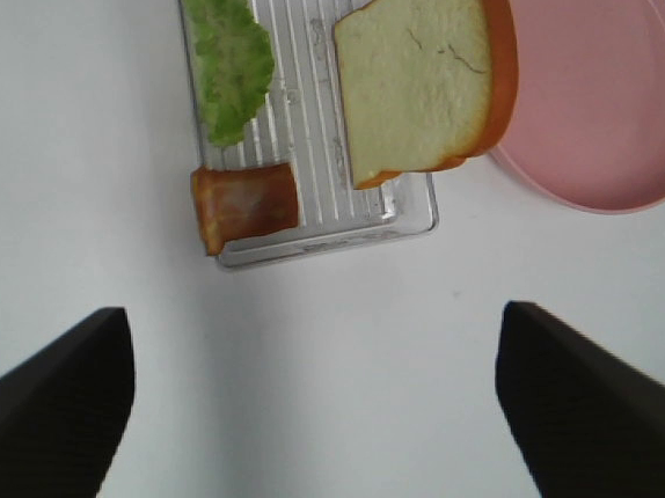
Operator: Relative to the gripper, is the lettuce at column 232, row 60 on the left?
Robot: yes
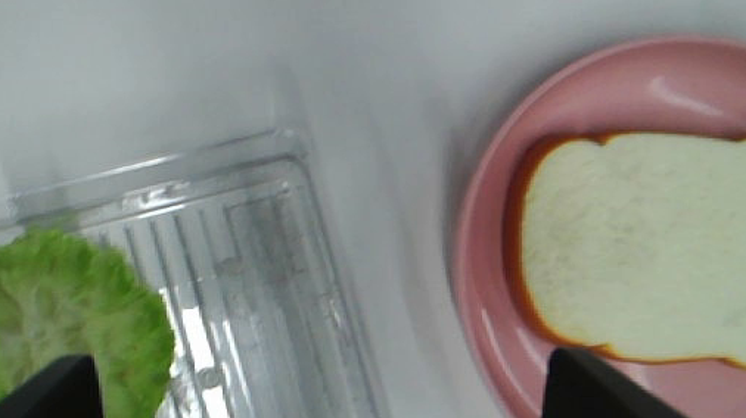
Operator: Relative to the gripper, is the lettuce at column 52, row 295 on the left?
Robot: yes
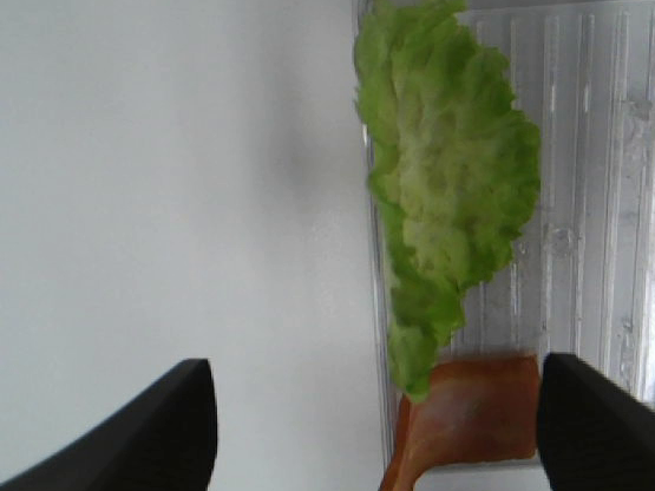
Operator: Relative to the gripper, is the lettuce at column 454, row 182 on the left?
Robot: no
